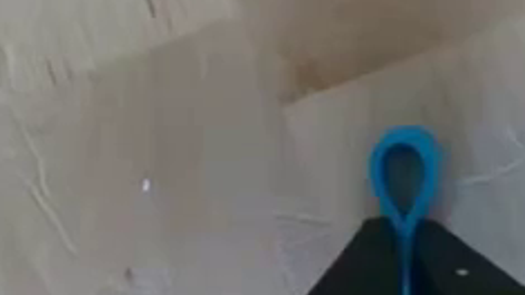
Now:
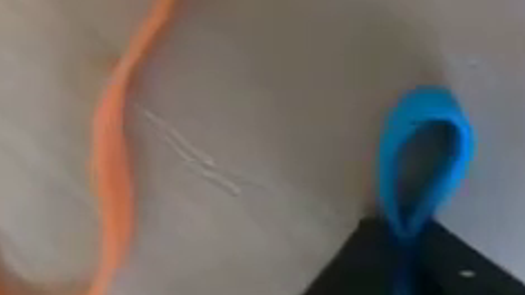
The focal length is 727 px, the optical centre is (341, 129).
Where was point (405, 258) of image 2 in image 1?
on the gripper
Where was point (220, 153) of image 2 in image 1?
out of view
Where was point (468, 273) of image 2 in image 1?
on the gripper
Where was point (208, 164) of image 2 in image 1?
out of view
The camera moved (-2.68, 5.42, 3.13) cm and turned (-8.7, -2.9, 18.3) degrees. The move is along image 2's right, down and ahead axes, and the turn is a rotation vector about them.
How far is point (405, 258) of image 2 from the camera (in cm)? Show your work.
Match in image 1: it moves with the camera, so can't triangulate
Depth ≈ 9.7 cm
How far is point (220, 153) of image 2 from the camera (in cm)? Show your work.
Match in image 1: out of view, so can't triangulate
Depth ≈ 9.8 cm
